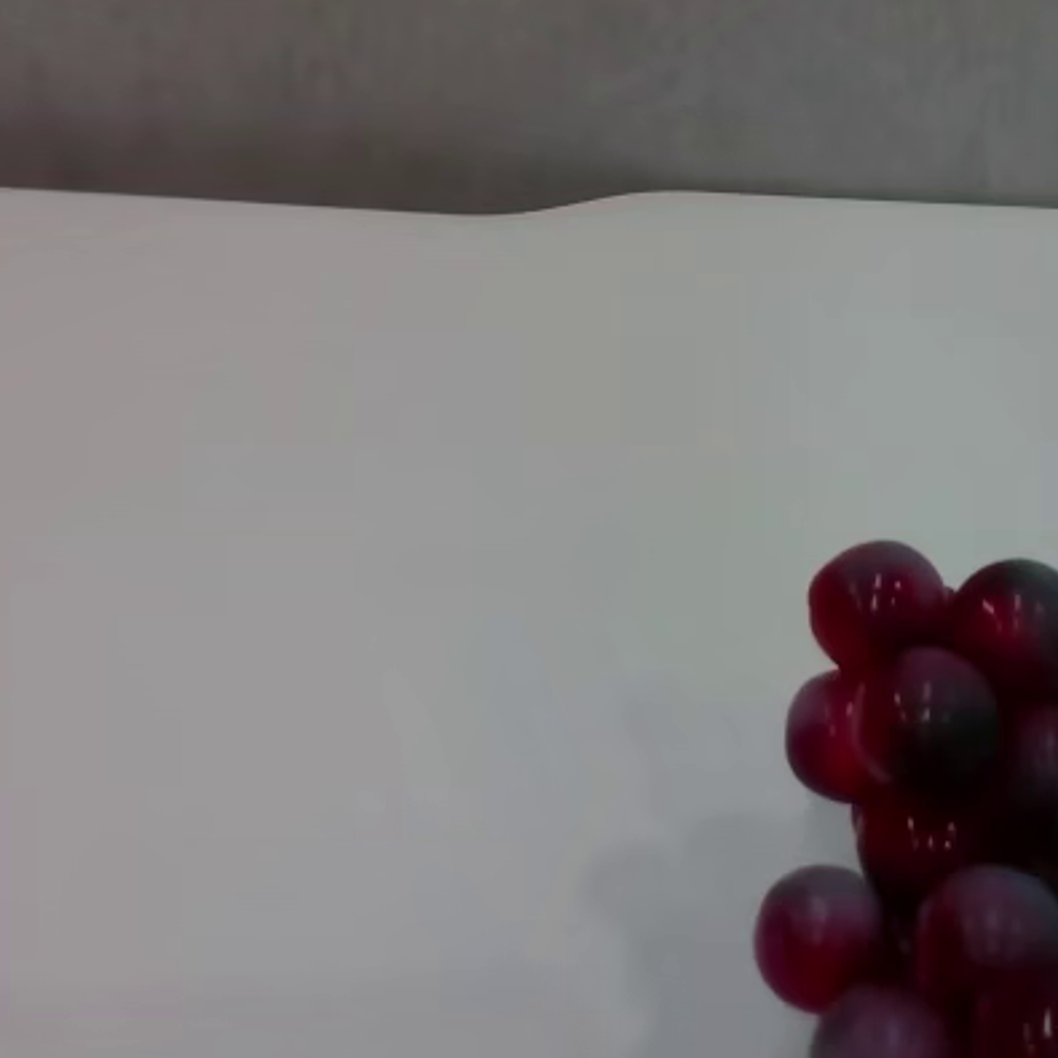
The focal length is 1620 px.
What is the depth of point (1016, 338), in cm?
42.0
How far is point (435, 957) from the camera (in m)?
0.25
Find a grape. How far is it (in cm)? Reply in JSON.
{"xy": [818, 922], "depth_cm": 22.1}
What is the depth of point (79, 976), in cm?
24.8
